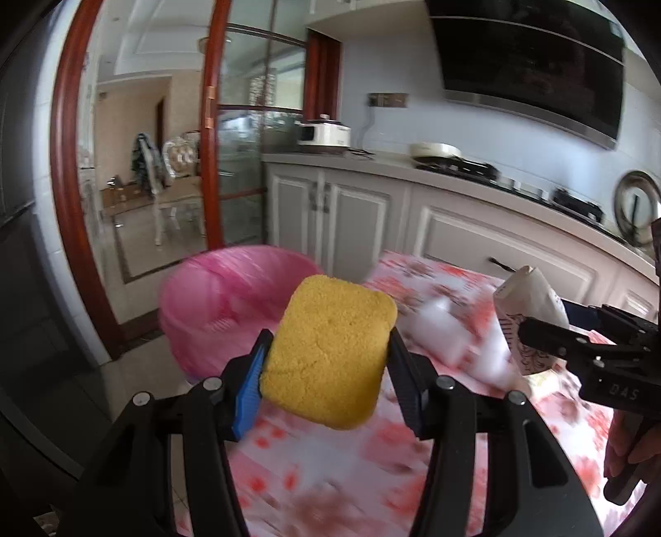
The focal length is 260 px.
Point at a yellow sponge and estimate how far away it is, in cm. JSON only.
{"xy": [331, 351], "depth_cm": 10.1}
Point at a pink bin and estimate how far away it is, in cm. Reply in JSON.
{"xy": [231, 306], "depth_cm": 45.6}
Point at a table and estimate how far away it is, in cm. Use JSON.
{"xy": [331, 475], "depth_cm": 18.2}
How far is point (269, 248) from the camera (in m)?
0.439
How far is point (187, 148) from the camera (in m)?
2.806
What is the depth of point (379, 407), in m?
0.254
